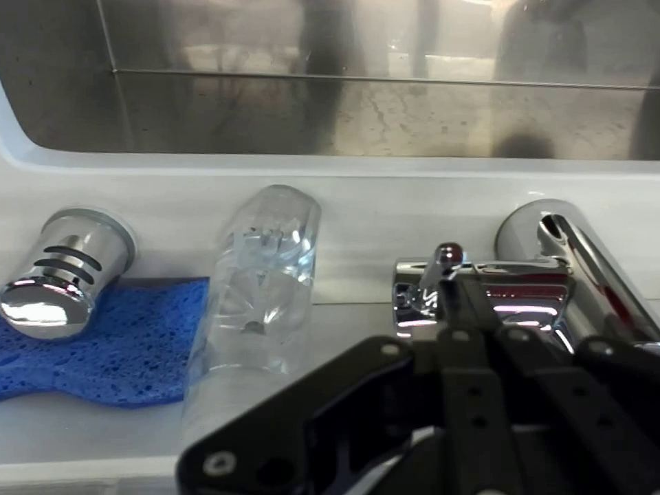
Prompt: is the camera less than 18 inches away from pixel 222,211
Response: Yes.

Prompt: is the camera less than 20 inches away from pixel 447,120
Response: Yes.

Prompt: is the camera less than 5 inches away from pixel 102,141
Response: No.

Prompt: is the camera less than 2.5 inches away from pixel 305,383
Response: No.

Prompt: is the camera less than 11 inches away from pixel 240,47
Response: No.

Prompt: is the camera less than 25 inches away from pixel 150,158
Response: Yes.

